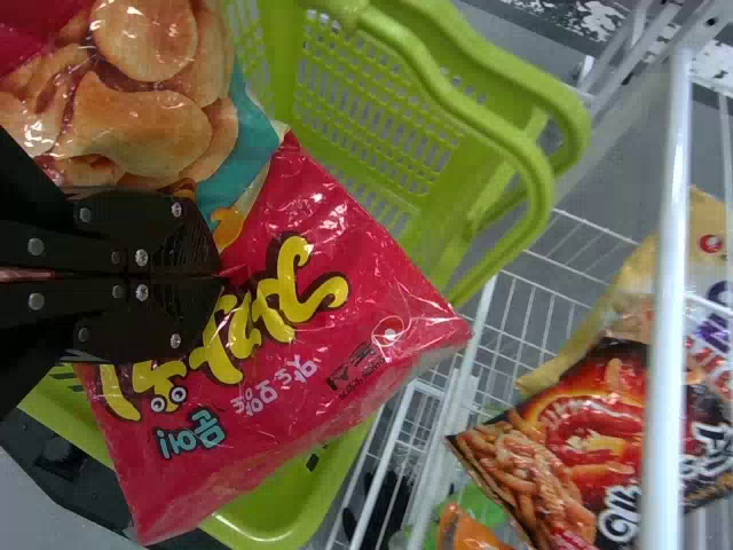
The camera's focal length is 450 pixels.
Is it the spot at (608, 136) or the spot at (109, 220) that's closer to the camera? Format: JSON
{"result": "spot at (109, 220)"}
Which of these is closer to the viewer: the spot at (652, 497) or the spot at (56, 300)? Format: JSON
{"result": "spot at (56, 300)"}
For the log: distance between the spot at (657, 499) and the spot at (608, 136) in inches? Format: JSON
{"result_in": 10.6}
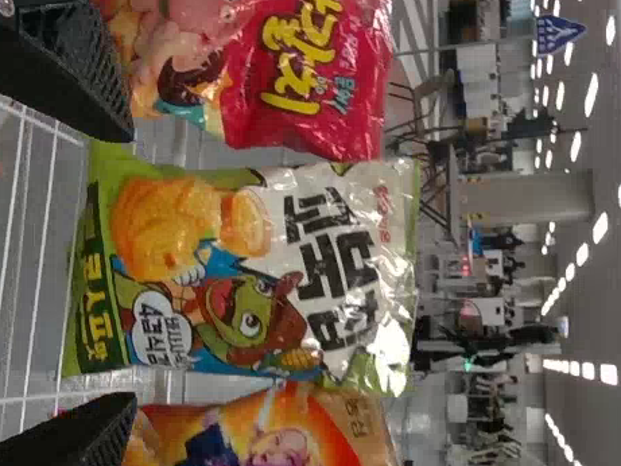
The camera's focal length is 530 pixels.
Is it the green-and-white bag at (256, 274) or the Jagalchi bag at (297, 61) that's closer to the camera? Format: JSON
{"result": "green-and-white bag"}
Which of these is closer to the viewer: the spot at (174, 150) or the spot at (517, 51)? Format: JSON
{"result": "spot at (174, 150)"}
For the log: distance between the Jagalchi bag at (297, 61) and the green-and-white bag at (256, 274) in inches? Format: JSON
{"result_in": 6.1}
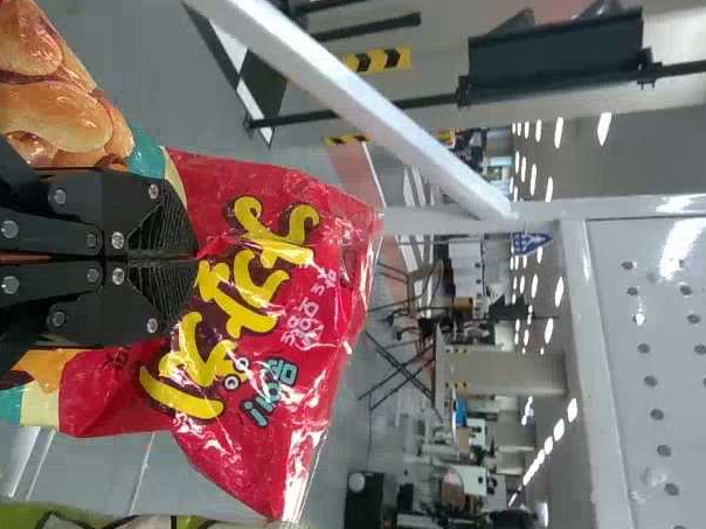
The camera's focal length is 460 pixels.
Is it the spot at (201, 65) or the spot at (339, 41) that's closer to the camera? Format: JSON
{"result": "spot at (201, 65)"}
Which of these is closer to the viewer: the spot at (472, 366) or the spot at (510, 229)? Format: JSON
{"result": "spot at (510, 229)"}
For the log: distance between the spot at (617, 371) and the spot at (339, 41) in inches? Format: JSON
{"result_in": 117.5}
